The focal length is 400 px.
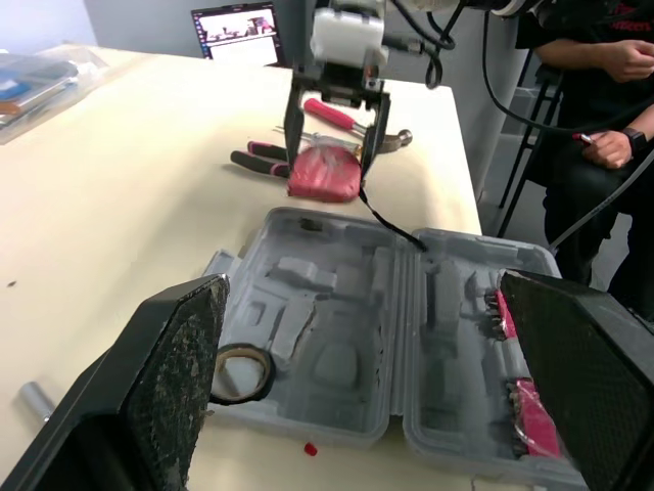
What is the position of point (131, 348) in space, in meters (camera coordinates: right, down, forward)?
(-0.031, 0.016, 0.063)

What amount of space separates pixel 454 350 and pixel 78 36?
99.5 centimetres

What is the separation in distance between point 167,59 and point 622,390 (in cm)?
84.5

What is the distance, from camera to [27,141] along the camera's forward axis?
0.463 meters

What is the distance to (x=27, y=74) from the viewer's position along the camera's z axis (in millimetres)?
549

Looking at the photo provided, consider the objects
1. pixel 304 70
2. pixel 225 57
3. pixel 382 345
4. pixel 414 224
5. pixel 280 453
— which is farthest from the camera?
pixel 225 57

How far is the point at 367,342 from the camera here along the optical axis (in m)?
0.258

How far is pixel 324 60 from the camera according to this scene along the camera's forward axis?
0.953 feet

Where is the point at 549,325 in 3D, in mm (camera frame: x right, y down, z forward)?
(44, 15, 81)

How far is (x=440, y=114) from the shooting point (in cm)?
60.5

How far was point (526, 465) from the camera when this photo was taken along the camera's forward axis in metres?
0.199

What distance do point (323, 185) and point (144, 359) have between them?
276mm

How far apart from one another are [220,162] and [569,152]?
0.802m

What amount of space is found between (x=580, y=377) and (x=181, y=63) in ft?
2.636

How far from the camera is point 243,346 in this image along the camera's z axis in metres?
0.243

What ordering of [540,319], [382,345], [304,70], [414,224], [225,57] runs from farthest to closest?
[225,57]
[414,224]
[304,70]
[382,345]
[540,319]

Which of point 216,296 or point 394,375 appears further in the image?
point 394,375

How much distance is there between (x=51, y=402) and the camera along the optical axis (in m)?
0.218

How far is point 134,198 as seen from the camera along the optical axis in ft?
1.245

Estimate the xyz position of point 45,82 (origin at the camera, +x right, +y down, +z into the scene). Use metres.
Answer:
(-0.381, -0.223, 0.537)

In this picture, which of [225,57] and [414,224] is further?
[225,57]

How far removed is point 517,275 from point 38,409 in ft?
0.800

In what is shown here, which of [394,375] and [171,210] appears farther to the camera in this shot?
[171,210]
